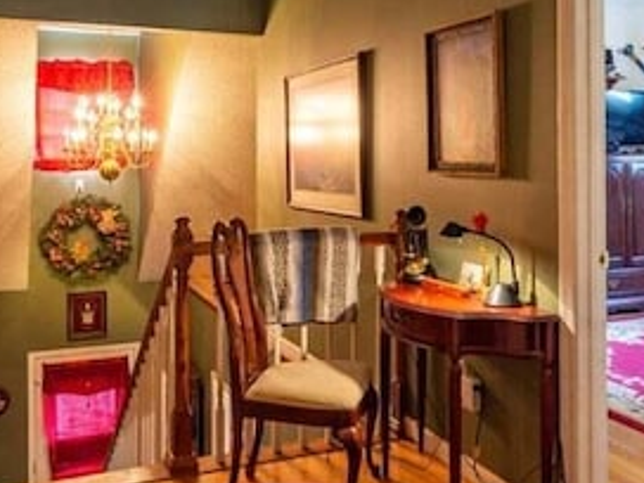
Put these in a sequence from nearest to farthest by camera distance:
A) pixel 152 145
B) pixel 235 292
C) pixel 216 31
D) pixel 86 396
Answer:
pixel 235 292, pixel 216 31, pixel 152 145, pixel 86 396

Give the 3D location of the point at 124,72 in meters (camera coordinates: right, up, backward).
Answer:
(-1.82, 1.57, -6.86)

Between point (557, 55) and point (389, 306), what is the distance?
1.07 metres

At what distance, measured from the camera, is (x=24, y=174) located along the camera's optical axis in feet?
17.4

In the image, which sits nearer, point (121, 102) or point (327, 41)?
point (327, 41)

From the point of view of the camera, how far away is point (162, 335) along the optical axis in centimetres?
489

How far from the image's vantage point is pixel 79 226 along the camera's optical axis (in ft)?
21.6

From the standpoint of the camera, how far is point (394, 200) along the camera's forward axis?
360 cm

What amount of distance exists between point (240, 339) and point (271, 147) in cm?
249

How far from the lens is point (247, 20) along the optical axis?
497cm

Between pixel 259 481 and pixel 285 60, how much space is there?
103 inches

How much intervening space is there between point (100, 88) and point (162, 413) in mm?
3297

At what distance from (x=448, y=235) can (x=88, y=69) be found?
16.0ft

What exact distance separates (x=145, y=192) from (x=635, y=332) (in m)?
4.08

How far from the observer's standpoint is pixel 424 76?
3207 mm

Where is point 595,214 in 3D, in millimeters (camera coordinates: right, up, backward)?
(881, 94, -2449)

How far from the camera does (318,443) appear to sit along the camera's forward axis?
3.48 m

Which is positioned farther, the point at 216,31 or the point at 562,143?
the point at 216,31

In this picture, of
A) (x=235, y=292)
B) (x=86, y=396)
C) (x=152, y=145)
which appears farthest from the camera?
(x=86, y=396)

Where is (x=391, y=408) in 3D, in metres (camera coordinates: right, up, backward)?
(0.32, -0.74, -3.58)

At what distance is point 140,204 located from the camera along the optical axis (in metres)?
6.76

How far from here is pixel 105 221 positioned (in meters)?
6.63

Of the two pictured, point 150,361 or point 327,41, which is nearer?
point 327,41
